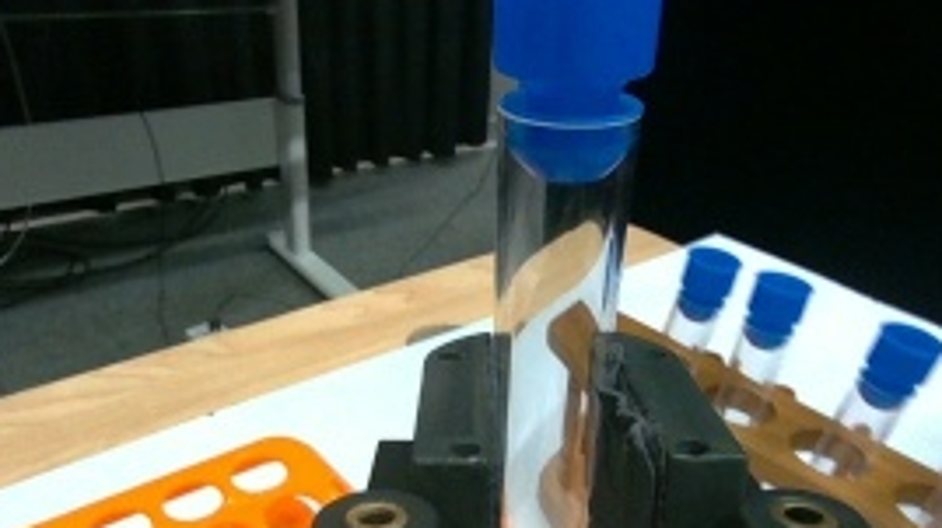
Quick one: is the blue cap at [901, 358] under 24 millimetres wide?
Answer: yep
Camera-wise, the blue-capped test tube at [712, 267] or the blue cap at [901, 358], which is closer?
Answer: The blue cap is nearer.
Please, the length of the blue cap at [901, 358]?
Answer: Estimated 22 millimetres.
